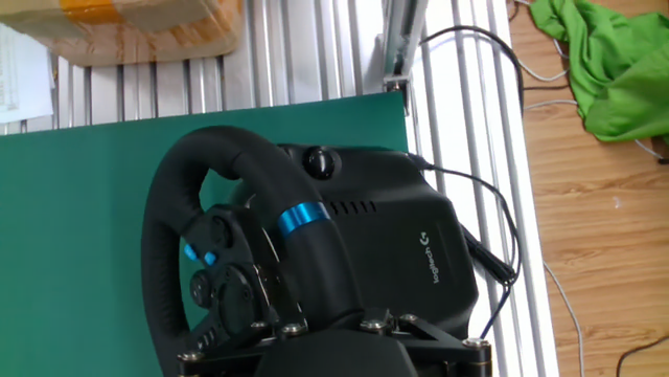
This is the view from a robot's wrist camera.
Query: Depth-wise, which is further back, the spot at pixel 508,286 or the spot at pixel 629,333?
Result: the spot at pixel 629,333
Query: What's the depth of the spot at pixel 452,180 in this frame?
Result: 52.0 centimeters
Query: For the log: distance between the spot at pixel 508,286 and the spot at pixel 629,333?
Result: 106.1 centimeters
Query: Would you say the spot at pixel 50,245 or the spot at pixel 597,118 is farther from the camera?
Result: the spot at pixel 597,118
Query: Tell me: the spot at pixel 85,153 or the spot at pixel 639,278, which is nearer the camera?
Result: the spot at pixel 85,153
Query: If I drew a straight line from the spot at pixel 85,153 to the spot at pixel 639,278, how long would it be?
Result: 140.5 centimeters
